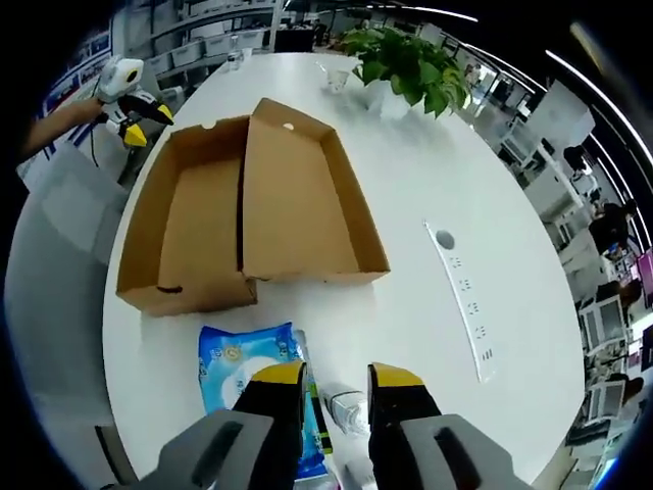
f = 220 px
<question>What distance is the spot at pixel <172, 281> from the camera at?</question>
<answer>9.0 in from the camera.</answer>
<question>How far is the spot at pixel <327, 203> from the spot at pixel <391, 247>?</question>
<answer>About 4.5 in.</answer>
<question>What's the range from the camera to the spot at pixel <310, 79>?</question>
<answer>24.4 in, roughly.</answer>
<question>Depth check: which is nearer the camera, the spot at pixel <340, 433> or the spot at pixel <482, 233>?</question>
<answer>That's the spot at pixel <340, 433>.</answer>
